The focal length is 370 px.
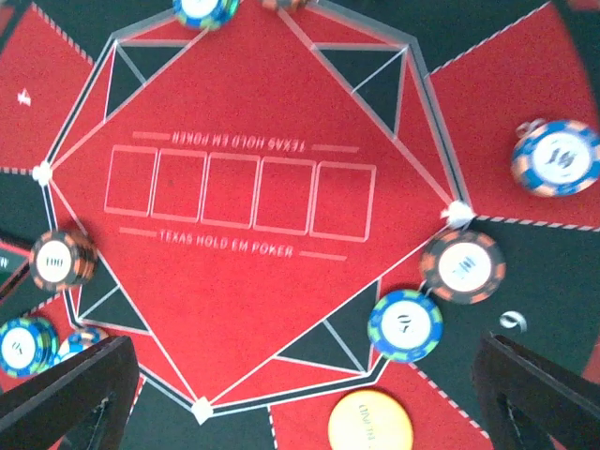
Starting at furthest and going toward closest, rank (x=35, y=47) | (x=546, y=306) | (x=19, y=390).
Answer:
(x=35, y=47), (x=546, y=306), (x=19, y=390)

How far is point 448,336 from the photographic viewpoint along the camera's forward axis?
0.21m

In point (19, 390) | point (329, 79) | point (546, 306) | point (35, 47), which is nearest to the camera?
point (19, 390)

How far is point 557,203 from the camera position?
20.6cm

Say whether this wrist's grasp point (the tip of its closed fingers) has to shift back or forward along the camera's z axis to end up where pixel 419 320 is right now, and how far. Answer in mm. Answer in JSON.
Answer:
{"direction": "forward", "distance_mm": 115}

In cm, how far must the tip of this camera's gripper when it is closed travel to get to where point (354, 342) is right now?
13.6

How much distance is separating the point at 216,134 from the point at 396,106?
4.66 inches

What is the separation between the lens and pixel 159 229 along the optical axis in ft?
0.82

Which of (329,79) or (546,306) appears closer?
(546,306)

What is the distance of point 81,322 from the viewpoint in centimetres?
25.8

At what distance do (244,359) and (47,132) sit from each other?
8.72 inches

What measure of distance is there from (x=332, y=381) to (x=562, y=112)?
208mm

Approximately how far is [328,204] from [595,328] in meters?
0.16

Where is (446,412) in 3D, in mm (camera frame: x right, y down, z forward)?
(86, 109, 210)

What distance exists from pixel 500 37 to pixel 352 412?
0.789ft

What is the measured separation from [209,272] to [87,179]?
0.12 m

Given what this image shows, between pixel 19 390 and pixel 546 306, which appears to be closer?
pixel 19 390

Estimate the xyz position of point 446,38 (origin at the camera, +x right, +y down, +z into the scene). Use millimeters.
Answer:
(91, -114, 222)

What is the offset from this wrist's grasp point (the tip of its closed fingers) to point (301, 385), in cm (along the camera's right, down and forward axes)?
(0.0, 6.6, 13.2)

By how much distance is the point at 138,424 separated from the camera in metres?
0.24

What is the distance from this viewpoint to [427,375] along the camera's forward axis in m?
0.21

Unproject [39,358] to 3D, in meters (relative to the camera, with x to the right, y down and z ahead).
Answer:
(-0.179, 0.093, 0.250)

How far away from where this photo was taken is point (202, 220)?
24.5cm

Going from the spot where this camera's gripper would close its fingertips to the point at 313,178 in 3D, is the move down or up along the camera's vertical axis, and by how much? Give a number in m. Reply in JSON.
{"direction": "up", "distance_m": 0.064}

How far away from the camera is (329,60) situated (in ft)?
0.77

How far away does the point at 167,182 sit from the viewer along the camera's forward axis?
0.25m
